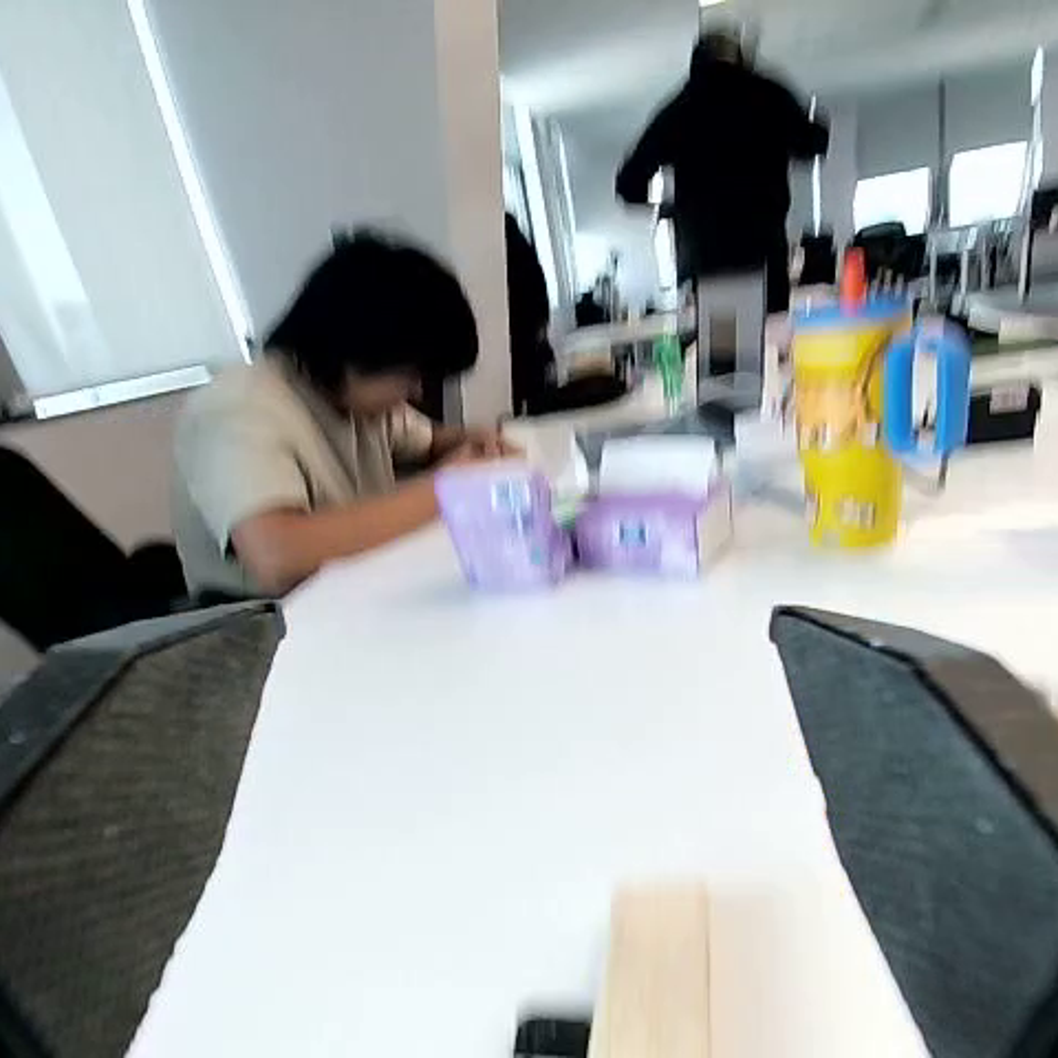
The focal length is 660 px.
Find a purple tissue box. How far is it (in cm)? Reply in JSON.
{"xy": [497, 508], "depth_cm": 58.1}
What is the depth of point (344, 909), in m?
0.316
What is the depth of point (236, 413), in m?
0.829
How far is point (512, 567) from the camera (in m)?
0.606
